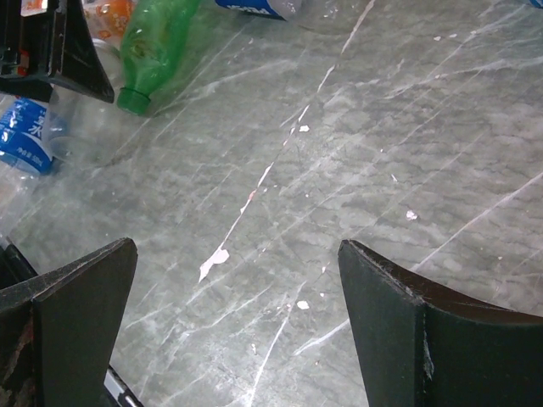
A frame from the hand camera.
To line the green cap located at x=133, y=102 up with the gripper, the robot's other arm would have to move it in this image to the right.
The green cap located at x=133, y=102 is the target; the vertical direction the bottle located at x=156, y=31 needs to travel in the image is down.
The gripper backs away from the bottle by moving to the right.
